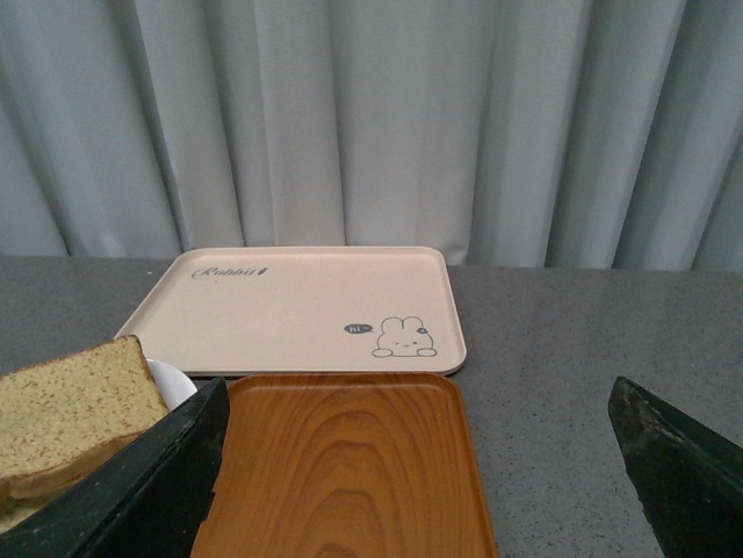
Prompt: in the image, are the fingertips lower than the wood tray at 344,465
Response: no

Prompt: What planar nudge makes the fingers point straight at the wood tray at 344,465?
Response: left by 0.031 meters, down by 0.240 meters

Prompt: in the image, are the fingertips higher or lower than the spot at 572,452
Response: higher

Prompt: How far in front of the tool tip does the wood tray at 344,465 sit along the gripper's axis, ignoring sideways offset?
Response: around 0.171 meters

